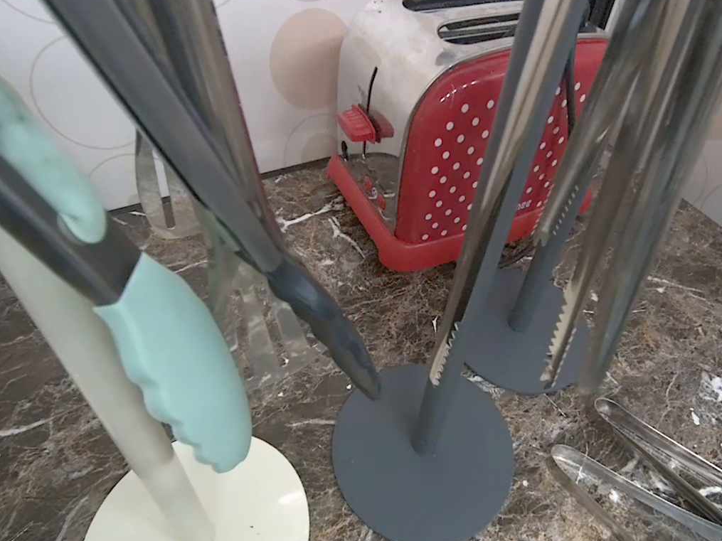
Operator: Let me know the depth of pixel column 173, row 457.
Robot: 24.1 cm.
Operator: Please determine how far apart pixel column 646, row 533 and pixel column 517, row 537 are.
Robot: 9.6 cm.
Operator: Of pixel column 586, row 415 and pixel column 240, row 19, which one is farther from the camera?
Robot: Pixel column 240, row 19.
Operator: please estimate depth for pixel column 168, row 106
Robot: 9.8 cm.
Operator: i need the depth for pixel column 646, row 533
Robot: 31.2 cm.
Operator: Find the depth of pixel column 533, row 520.
Robot: 32.1 cm.
